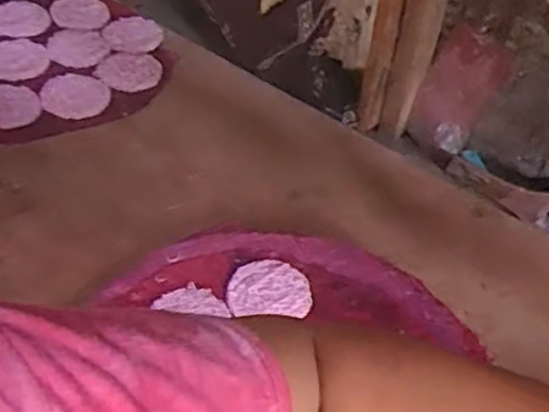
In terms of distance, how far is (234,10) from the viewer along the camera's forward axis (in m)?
1.044

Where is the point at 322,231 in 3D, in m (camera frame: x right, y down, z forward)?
(0.053, 0.029, 0.846)

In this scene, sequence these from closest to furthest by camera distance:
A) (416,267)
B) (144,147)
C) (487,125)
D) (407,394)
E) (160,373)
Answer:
(160,373) < (407,394) < (416,267) < (144,147) < (487,125)

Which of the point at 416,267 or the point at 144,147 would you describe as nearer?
the point at 416,267

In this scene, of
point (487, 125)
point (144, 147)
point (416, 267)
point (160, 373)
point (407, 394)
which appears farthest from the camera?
point (487, 125)

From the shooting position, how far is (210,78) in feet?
3.299

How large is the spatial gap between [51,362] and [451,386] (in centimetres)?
19.1

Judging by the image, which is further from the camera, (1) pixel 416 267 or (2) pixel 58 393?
(1) pixel 416 267

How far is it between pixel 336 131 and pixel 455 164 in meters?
0.166

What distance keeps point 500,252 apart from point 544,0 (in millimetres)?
333

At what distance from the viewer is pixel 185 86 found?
3.266 feet

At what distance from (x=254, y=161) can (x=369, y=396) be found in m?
0.570

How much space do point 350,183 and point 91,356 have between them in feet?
2.108

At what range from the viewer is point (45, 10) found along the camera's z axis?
1077mm

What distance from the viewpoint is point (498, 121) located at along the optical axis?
104.8cm

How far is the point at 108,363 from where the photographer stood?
0.284 meters

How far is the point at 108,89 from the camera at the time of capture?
976mm

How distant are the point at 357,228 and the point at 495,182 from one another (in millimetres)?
231

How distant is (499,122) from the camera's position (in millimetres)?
1047

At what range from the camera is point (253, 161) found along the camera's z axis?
910 millimetres

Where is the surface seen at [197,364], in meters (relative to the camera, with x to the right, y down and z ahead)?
(-0.032, 0.067, 0.320)

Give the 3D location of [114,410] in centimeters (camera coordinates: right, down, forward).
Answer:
(-5.9, 7.5, 27.9)

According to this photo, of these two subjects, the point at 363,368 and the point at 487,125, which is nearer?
the point at 363,368
